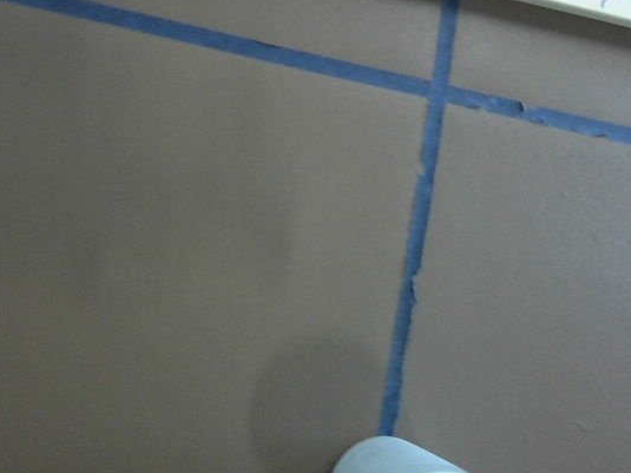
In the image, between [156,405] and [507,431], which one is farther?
[507,431]

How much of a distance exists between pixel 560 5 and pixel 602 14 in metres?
0.025

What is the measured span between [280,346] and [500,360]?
119mm

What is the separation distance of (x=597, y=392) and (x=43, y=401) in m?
0.289

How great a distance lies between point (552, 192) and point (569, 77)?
6.8 centimetres

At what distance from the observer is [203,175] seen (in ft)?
0.926

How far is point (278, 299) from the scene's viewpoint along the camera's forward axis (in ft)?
0.932

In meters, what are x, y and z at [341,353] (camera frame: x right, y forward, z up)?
(0.013, 0.287, -0.061)

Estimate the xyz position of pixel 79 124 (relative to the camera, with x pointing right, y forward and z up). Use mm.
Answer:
(-120, 275, 57)

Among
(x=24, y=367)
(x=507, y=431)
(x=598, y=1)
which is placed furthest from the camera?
(x=598, y=1)

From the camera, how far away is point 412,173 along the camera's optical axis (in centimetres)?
29.7

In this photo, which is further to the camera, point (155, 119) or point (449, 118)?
point (449, 118)

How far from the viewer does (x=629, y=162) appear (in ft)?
1.034

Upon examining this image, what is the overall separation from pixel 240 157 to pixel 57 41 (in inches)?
4.34

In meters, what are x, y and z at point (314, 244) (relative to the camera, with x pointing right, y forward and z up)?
(-0.001, 0.288, -0.004)

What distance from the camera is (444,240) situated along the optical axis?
0.977 feet

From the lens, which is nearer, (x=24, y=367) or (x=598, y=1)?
(x=24, y=367)

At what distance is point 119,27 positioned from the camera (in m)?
0.280

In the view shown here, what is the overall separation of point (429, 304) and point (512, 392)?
0.213 feet

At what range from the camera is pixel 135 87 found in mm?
280

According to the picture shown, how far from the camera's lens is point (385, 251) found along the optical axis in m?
0.293

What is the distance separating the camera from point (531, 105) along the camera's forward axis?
12.17 inches

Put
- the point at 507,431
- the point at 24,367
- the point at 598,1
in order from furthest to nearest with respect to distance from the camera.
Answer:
the point at 598,1 → the point at 507,431 → the point at 24,367
